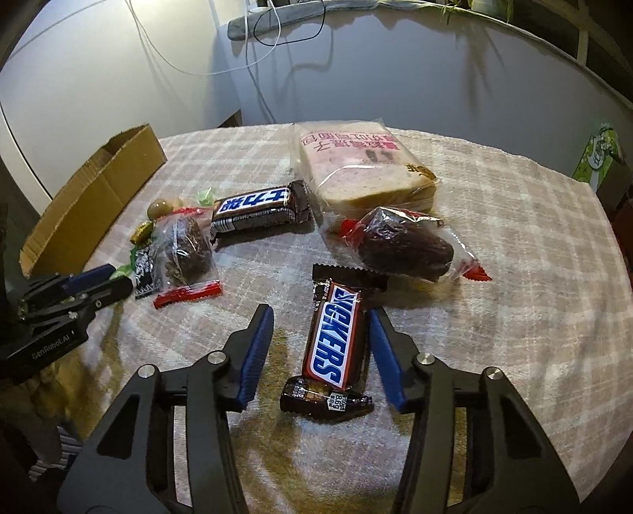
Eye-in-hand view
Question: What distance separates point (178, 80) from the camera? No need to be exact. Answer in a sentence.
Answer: It's 44 cm away.

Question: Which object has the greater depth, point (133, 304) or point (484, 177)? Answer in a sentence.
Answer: Point (484, 177), it's more distant.

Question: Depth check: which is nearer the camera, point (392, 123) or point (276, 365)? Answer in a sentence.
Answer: It looks like point (276, 365) is nearer.

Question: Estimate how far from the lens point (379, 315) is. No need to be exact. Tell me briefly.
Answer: Approximately 10 cm.

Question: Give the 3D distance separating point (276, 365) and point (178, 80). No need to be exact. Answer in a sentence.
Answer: My estimate is 68 cm.

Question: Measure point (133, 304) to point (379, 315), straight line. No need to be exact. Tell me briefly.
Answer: Somewhere around 18 cm.

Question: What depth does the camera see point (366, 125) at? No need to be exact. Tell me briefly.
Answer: Roughly 19 cm from the viewpoint.

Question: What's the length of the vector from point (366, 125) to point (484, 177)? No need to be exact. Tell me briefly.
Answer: Around 12 cm.

